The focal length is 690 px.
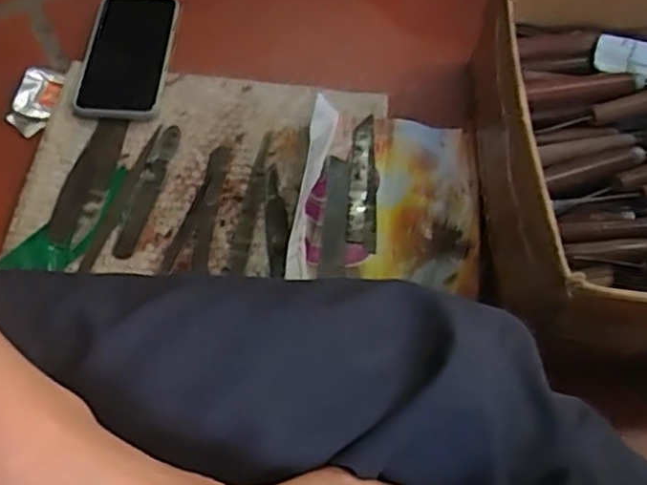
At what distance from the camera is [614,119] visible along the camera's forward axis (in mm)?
576

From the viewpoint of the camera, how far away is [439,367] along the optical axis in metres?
0.290

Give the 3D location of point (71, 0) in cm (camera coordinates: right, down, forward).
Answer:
(-25.8, -24.8, 70.2)

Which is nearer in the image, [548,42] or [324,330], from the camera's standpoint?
[324,330]

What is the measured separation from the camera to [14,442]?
239mm

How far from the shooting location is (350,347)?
0.975 feet

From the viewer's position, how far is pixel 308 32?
0.731m

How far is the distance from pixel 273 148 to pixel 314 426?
15.01 inches

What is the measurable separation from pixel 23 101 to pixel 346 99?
29.9cm

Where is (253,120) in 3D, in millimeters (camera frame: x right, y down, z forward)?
(-65, -113, 640)

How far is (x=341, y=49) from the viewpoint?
0.722 m

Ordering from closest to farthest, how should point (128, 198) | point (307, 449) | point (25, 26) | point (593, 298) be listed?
point (307, 449), point (593, 298), point (128, 198), point (25, 26)

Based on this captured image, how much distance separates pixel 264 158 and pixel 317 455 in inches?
14.77

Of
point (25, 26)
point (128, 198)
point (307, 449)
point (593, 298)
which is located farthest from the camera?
point (25, 26)

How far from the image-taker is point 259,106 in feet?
2.121

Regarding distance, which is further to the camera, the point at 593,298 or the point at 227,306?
the point at 593,298

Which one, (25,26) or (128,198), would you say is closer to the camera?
(128,198)

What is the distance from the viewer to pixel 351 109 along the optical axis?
2.132 ft

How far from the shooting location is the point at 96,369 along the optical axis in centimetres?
28.1

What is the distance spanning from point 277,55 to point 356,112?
0.147 m

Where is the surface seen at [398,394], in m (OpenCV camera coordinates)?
(0.031, 0.062, 0.285)

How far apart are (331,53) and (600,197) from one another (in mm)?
323

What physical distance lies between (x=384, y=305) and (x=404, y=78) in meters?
0.428
